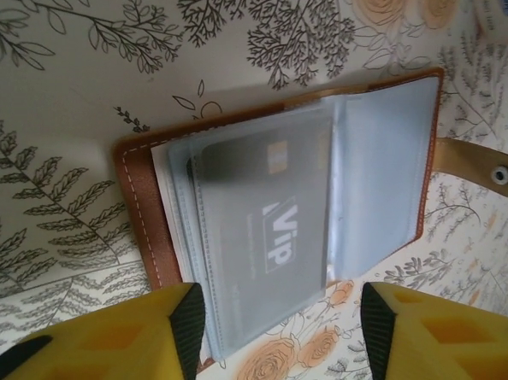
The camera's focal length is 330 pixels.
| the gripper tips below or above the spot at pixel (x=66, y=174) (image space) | below |
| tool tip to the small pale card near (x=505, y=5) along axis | 11.1 cm |
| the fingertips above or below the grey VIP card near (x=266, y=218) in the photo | below |
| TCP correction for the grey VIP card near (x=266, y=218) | 0.6 cm left / 0.5 cm up |
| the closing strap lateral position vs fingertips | 10.6 cm right |
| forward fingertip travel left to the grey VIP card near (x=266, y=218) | 3.4 cm |
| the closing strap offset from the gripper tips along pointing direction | 9.1 cm |
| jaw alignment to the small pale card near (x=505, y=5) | 10.9 cm right / 7.6 cm up |
